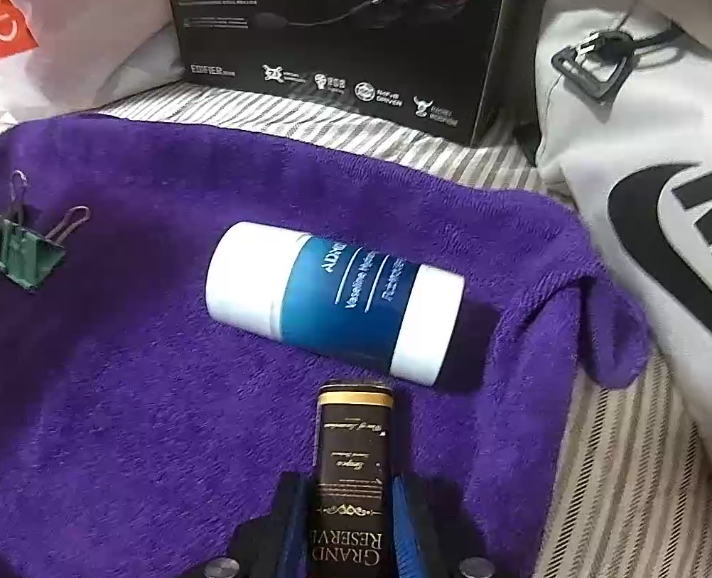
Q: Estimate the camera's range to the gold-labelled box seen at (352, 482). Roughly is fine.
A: About 4 in.
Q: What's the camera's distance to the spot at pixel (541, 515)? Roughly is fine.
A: About 3 in.
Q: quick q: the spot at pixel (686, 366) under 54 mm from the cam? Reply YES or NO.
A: NO.
